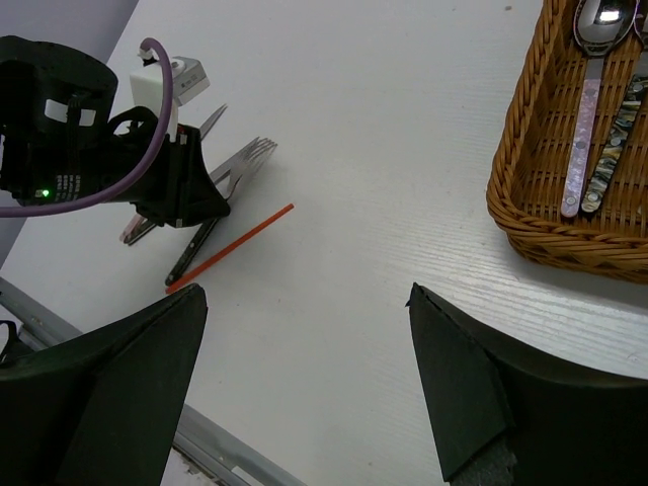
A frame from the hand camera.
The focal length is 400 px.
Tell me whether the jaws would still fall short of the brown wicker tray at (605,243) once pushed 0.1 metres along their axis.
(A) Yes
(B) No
(B) No
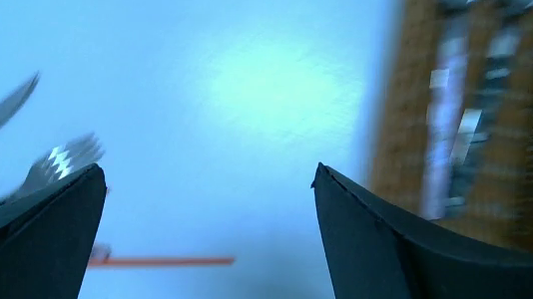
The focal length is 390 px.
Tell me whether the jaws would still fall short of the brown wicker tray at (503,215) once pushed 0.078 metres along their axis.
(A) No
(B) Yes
(A) No
